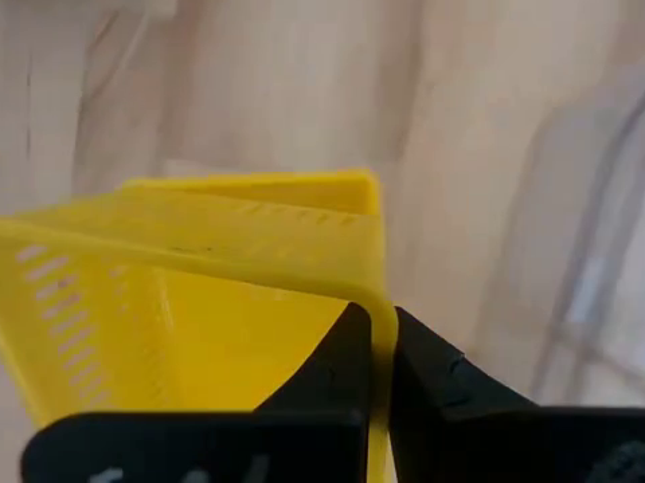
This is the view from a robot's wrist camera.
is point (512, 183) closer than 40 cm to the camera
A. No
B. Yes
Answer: B. Yes
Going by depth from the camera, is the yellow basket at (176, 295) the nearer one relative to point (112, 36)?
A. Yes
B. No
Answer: A. Yes
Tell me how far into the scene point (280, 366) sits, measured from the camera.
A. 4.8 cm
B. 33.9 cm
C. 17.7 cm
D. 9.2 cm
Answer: C. 17.7 cm
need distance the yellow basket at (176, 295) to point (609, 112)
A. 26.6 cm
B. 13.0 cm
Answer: A. 26.6 cm
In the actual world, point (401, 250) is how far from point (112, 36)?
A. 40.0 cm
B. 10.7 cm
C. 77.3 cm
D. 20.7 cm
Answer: D. 20.7 cm
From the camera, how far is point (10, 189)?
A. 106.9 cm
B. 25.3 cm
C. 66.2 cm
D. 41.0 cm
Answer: B. 25.3 cm
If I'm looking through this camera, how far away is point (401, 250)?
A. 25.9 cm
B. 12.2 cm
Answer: A. 25.9 cm
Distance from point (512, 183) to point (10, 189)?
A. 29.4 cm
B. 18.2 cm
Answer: A. 29.4 cm
